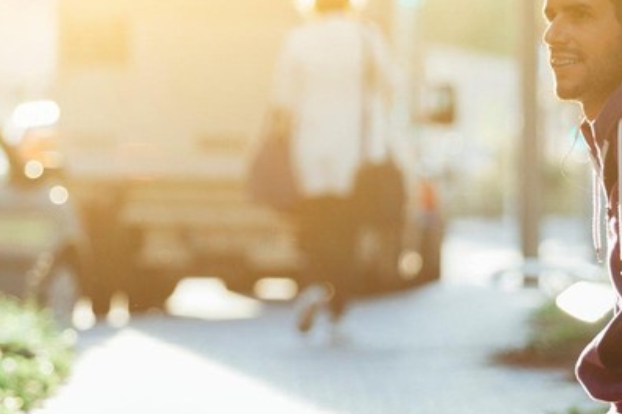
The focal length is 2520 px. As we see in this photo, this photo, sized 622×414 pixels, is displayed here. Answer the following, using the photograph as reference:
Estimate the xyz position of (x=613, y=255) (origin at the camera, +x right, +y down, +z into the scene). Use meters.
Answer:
(0.59, 0.09, 4.92)

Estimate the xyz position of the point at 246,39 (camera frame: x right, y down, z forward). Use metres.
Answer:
(-0.49, -1.26, 19.06)

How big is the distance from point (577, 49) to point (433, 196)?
61.5ft

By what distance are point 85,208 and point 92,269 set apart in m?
2.10

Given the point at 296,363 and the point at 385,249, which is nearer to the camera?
the point at 296,363

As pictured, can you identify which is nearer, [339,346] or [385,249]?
[339,346]

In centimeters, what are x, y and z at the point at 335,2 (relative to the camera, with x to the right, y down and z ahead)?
(14, -120, 1478)

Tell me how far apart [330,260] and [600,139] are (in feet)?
33.0

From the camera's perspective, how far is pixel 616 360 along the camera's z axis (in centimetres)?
481

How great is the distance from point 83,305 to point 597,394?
15.2 meters

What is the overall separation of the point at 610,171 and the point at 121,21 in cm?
1455

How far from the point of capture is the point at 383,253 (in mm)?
20050

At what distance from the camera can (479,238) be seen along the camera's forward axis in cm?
4050

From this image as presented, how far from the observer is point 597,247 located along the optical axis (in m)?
5.27

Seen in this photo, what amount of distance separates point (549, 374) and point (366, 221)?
2091 mm

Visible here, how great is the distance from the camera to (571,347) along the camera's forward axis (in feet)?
44.9

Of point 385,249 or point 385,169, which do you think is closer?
point 385,169

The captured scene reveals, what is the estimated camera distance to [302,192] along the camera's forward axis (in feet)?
48.8

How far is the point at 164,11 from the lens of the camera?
62.9 feet

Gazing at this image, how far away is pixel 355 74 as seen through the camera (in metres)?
14.8

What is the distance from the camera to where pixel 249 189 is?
15.0 metres
